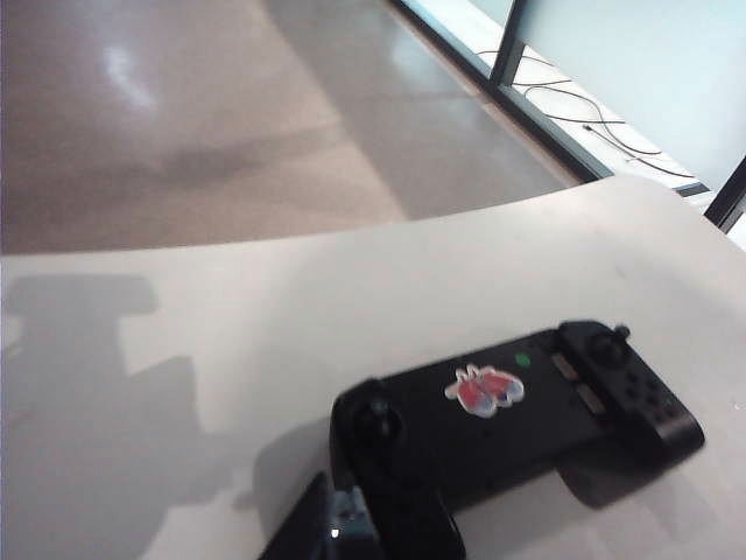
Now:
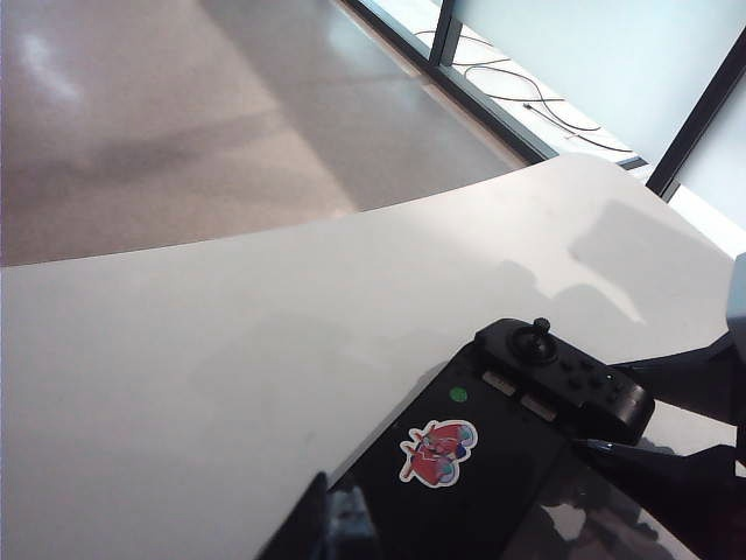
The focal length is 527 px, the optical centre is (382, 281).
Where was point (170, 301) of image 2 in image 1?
[246, 290]
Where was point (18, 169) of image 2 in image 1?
[99, 170]
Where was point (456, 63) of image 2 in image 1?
[516, 83]
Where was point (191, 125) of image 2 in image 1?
[258, 135]
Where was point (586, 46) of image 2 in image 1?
[651, 69]
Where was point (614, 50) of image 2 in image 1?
[679, 75]
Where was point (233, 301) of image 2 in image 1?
[300, 294]
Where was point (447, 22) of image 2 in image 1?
[509, 43]
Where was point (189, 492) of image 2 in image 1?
[257, 454]
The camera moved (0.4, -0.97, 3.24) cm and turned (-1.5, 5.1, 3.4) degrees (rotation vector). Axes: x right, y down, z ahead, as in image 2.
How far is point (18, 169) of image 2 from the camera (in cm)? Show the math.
Same point in image 1: (99, 170)
Lens distortion: small
Corrected for the turn = (99, 170) rotated by (1.5, -5.1, -3.4) degrees = (26, 168)
Shift in x = 26 - 18 = 8 px, too small to triangulate
Depth ≈ 138.4 cm
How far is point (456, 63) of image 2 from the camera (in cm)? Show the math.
Same point in image 1: (516, 83)
Lens distortion: small
Corrected for the turn = (516, 83) rotated by (1.5, -5.1, -3.4) degrees = (456, 65)
Shift in y = 65 - 63 = 2 px, too small to triangulate
Depth ≈ 222.2 cm
